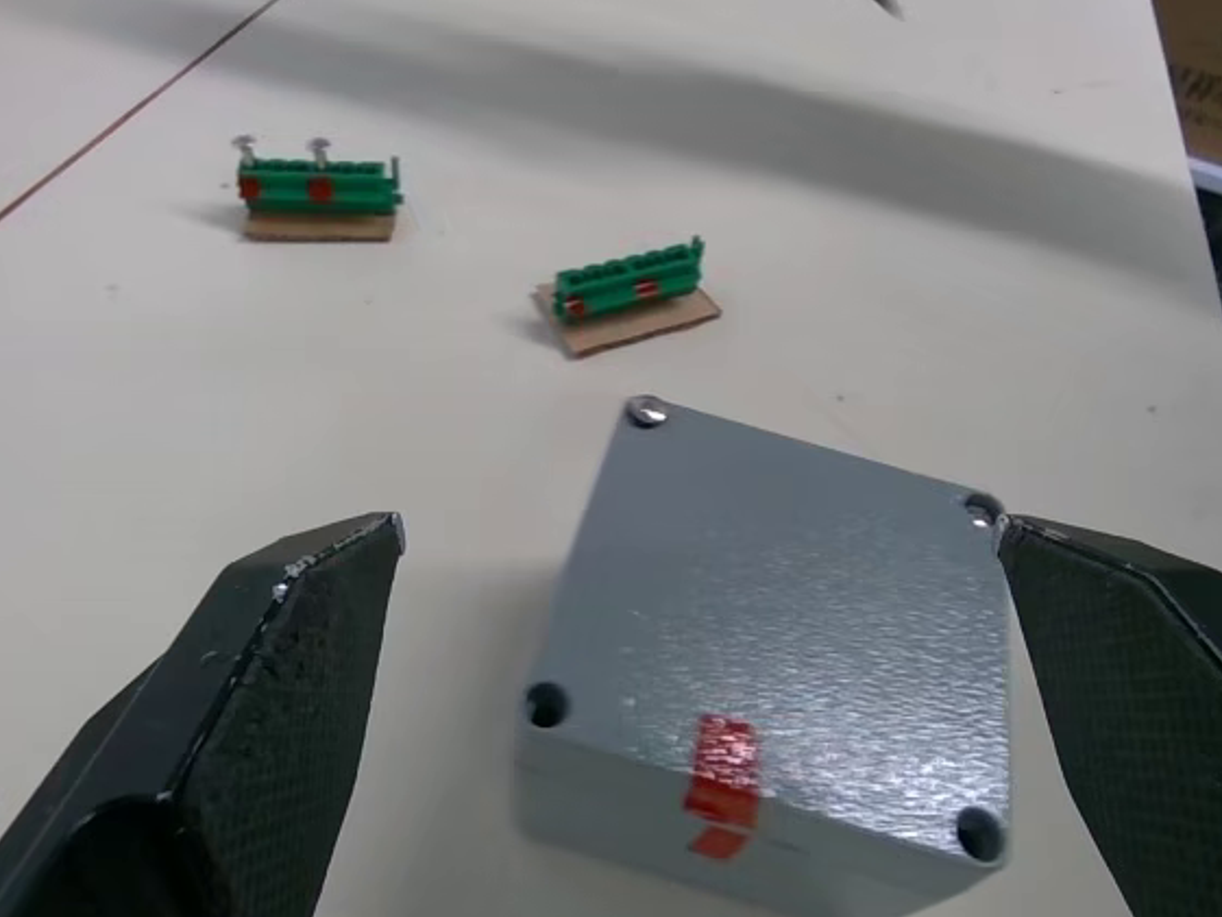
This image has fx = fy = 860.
Could a parallel gripper set to 6 in close around the lid? Answer yes or no.
Answer: Yes
Need depth of the grey box from the camera.
Answer: ~4.9 in
Roughly how far is the lid from the grey box in the actual scene?
Answer: ~1.4 in
Where along the depth axis is the lid, counting from the camera?
Answer: ~5.6 in
